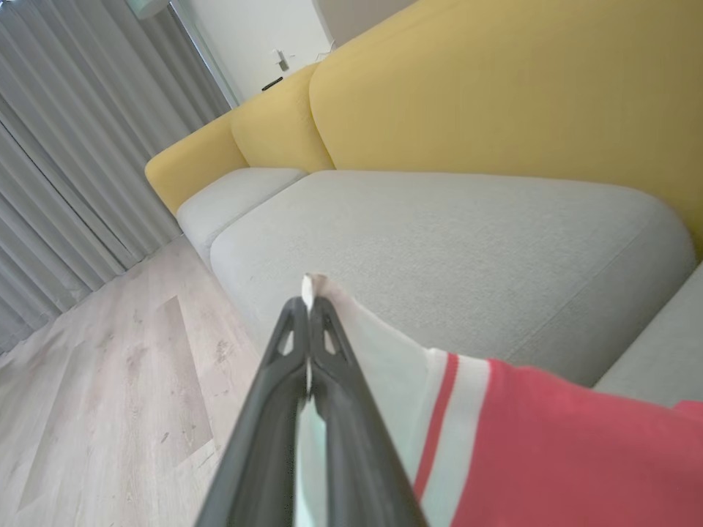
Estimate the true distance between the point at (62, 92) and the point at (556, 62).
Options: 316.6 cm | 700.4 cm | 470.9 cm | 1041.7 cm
316.6 cm
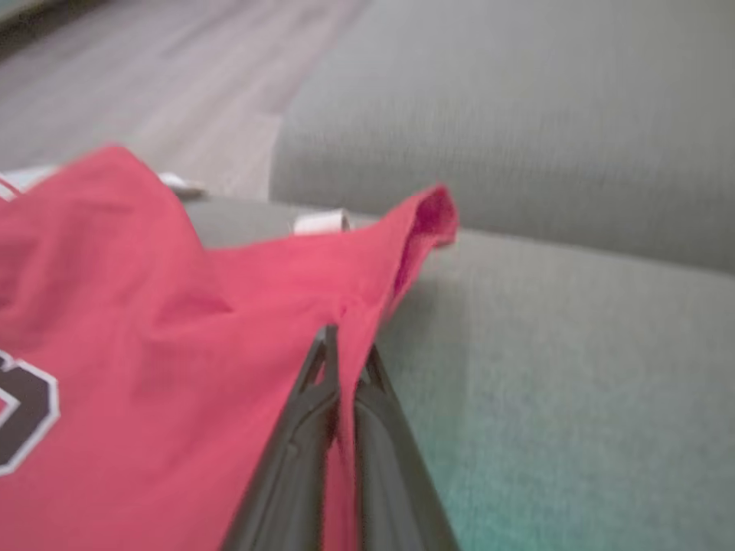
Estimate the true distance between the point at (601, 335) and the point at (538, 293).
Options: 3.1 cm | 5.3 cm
3.1 cm
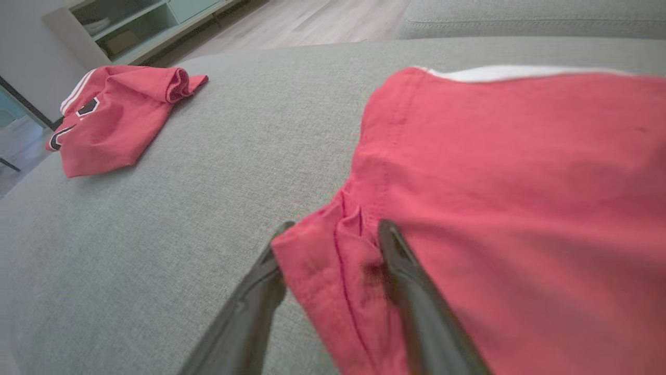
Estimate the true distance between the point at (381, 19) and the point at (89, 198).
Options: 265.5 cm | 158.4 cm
158.4 cm
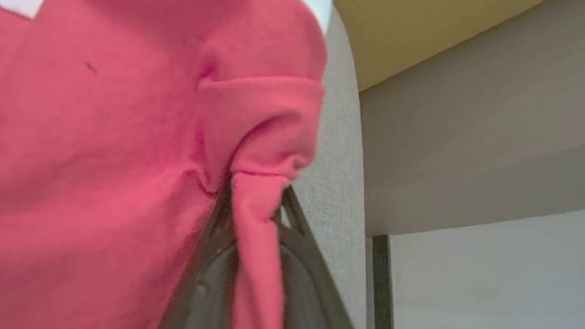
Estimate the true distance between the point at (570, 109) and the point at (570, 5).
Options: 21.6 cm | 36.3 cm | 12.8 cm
12.8 cm
